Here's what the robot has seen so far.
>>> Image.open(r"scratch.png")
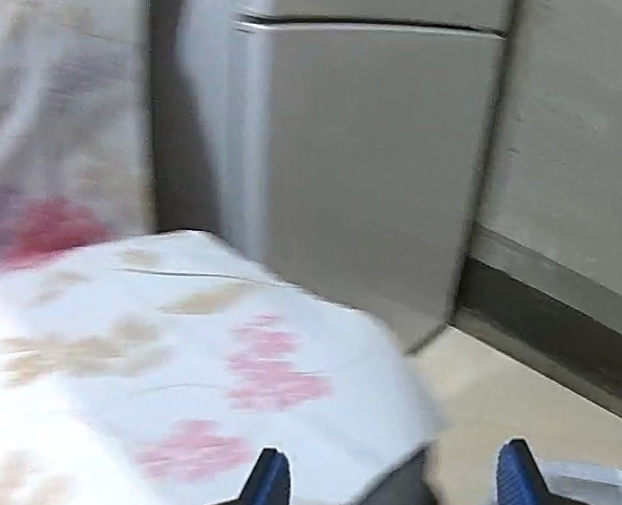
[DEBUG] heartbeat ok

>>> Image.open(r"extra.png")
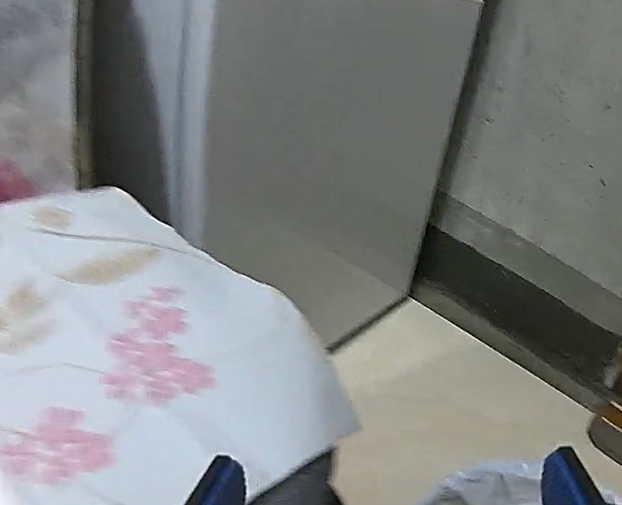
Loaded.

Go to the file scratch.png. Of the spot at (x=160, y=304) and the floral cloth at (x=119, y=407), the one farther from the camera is the spot at (x=160, y=304).
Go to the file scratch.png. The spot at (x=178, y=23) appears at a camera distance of 0.580 m.
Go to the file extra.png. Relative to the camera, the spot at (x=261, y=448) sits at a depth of 0.178 m.
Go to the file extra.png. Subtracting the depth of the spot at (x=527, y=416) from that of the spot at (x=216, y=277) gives -0.551 m.
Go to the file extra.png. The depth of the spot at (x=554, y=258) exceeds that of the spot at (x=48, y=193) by 0.484 m.
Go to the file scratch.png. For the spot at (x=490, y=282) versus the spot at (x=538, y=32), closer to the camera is the spot at (x=538, y=32).
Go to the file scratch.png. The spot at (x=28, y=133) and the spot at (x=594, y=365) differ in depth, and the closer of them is the spot at (x=28, y=133).
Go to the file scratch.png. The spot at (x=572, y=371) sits 0.963 m from the camera.
